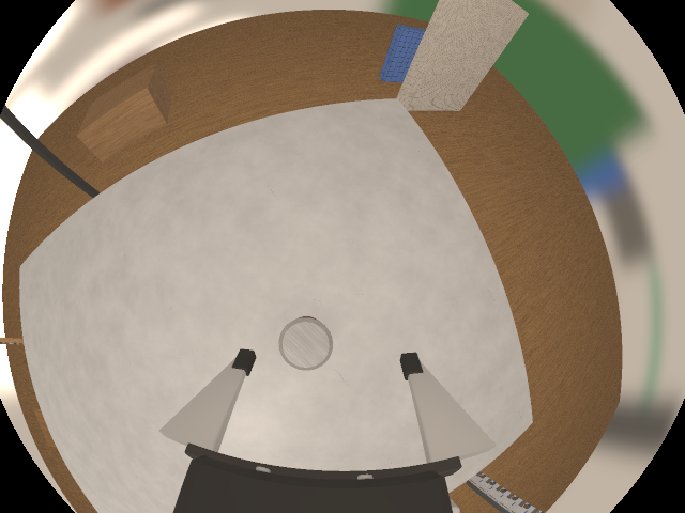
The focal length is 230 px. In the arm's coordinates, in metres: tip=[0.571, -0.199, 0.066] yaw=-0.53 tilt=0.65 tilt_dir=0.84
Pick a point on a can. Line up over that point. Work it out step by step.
Can: at (305, 343)
Spot straight below the gripper: (319, 340)
Error right in the image ≈ -0.013 m
Error up in the image ≈ -0.003 m
Image right, in the arm's axes = (cos(yaw), sin(yaw)) = (cos(-0.53), sin(-0.53)) = (0.863, -0.506)
Image up, in the arm's axes = (-sin(yaw), cos(yaw)) = (0.506, 0.863)
Move = error right * image right + error up * image up = -0.013 * (0.863, -0.506) + (-0.003) * (0.506, 0.863) = (-0.013, 0.004) m
Target = tip + move = (0.571, -0.199) + (-0.013, 0.004) = (0.558, -0.195) m
Distance to move = sqrt((-0.013)^2 + 0.004^2) = 0.014 m
Lined up before moving (within 0.02 m)? 0.014 < 0.02, so yes
